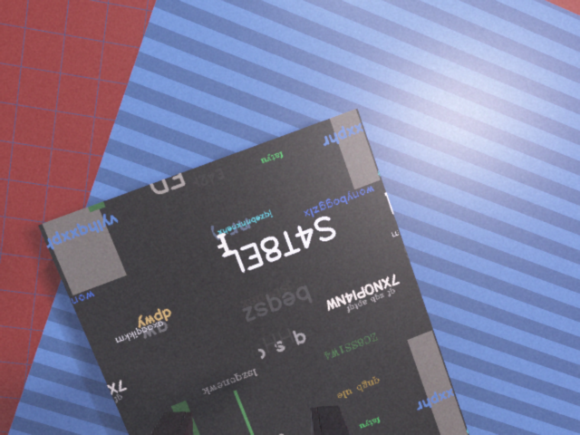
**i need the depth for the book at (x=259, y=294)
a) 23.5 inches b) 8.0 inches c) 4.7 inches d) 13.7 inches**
b

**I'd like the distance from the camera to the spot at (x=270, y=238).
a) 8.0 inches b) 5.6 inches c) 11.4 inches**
a

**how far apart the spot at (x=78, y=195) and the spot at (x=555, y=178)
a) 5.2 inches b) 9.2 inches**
b

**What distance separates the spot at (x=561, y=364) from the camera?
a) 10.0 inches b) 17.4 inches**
a

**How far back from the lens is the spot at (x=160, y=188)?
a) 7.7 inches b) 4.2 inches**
a

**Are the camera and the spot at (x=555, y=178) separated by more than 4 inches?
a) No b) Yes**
b

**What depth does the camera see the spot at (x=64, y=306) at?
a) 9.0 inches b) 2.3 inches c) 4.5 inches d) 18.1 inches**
a

